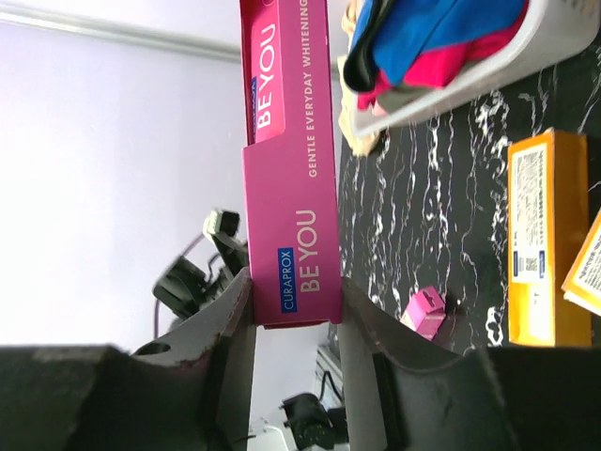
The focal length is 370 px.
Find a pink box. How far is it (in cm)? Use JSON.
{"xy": [288, 152], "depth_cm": 12.4}
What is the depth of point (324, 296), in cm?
12.4
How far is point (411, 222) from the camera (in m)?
0.59
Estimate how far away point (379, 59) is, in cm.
37.0
